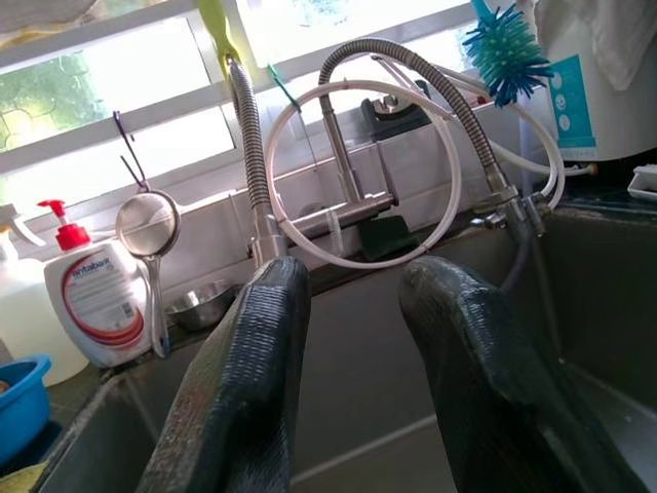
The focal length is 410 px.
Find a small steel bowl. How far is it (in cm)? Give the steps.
Pixel: (201, 307)
Edge pixels: (174, 322), (235, 292)
Apparent size = √((235 - 174)² + (322 - 292)²) = 68 px
Actual size ≈ 7.5 cm
Depth = focal length · actual size / apparent size = 410 · 7.5 / 68 = 45.2 cm
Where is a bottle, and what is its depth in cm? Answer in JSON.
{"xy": [97, 285], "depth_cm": 43.5}
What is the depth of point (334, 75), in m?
0.47
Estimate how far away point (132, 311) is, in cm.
44.8
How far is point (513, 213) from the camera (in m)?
0.37
